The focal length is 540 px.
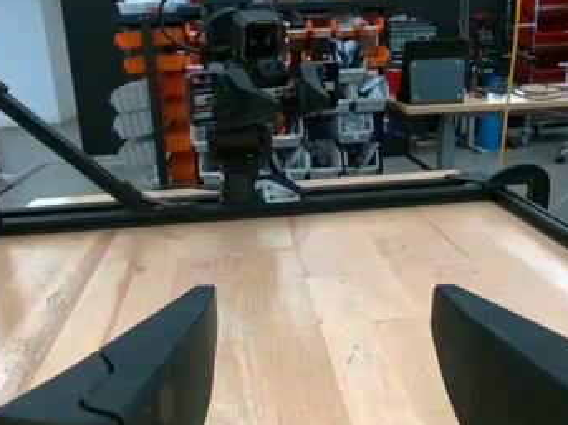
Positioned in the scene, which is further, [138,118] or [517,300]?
[138,118]

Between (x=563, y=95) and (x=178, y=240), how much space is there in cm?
229.6

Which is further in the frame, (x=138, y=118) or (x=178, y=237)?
(x=138, y=118)

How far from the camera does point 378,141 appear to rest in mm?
2404

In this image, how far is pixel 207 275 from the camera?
581 mm

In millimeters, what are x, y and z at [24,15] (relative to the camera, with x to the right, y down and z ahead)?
(-2551, -1930, 5150)

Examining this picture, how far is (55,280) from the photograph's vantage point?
584mm

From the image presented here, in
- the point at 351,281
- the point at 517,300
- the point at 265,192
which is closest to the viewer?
the point at 517,300

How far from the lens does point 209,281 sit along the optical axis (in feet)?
1.858

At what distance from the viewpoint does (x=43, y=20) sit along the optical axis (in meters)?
5.153

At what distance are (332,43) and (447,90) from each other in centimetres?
53.4

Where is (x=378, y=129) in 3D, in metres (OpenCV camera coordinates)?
(0.421, -0.371, 2.407)

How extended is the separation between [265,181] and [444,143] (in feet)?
6.712

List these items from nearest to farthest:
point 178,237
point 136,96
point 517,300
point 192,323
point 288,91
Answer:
point 192,323 < point 517,300 < point 288,91 < point 178,237 < point 136,96

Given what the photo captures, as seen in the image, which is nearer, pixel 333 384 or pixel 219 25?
pixel 333 384

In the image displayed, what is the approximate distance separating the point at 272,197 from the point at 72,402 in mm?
713

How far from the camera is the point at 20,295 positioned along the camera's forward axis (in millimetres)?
551

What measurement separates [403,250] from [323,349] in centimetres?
22.3

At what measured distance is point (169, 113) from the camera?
2.703m

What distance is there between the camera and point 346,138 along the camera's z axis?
2.351 meters

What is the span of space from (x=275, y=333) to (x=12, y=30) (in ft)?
18.872

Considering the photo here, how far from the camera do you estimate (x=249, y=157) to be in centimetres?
75.0

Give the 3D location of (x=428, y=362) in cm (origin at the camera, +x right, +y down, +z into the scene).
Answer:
(11.0, 11.5, 41.0)
